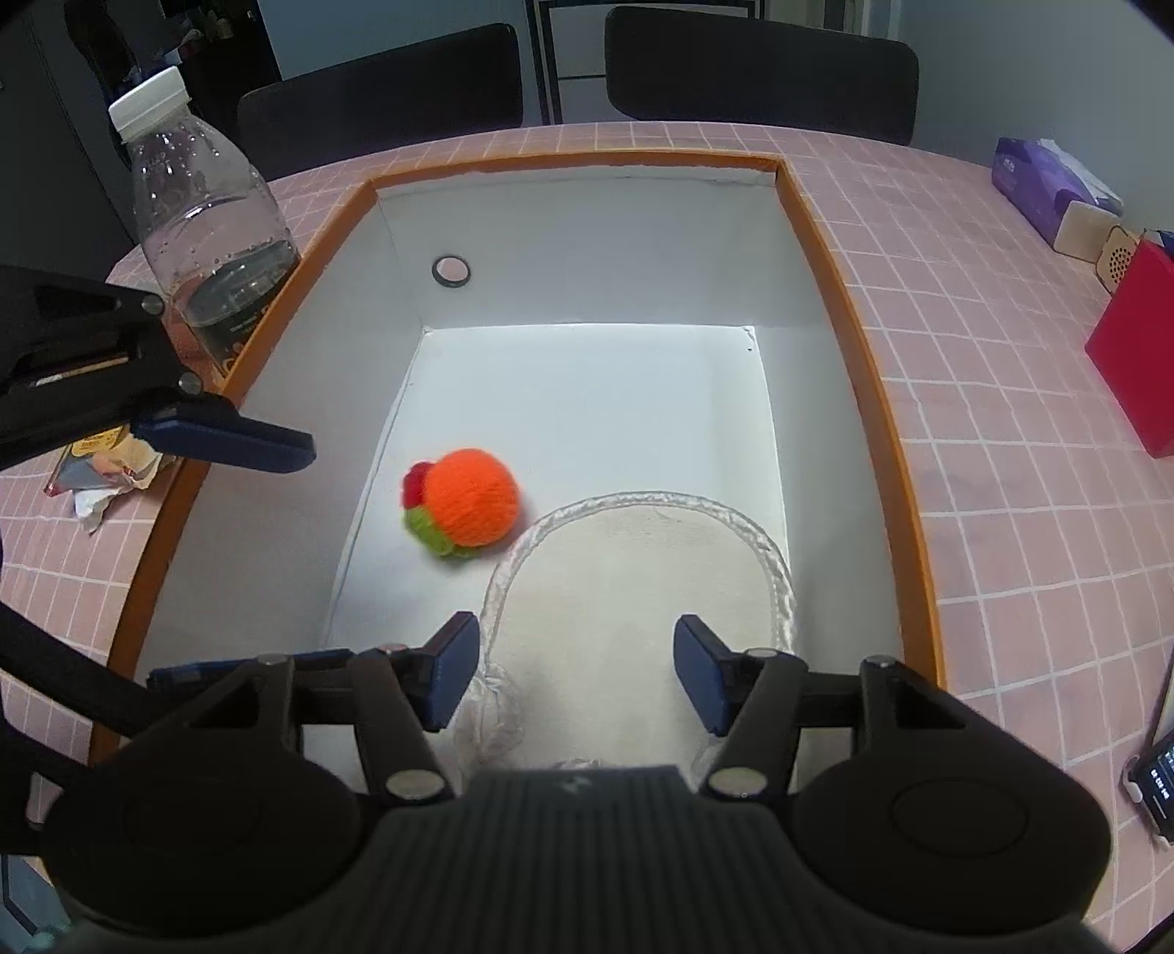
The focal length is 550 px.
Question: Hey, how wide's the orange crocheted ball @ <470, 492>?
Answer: 0.038 m

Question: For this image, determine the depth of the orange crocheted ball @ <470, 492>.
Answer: 0.221 m

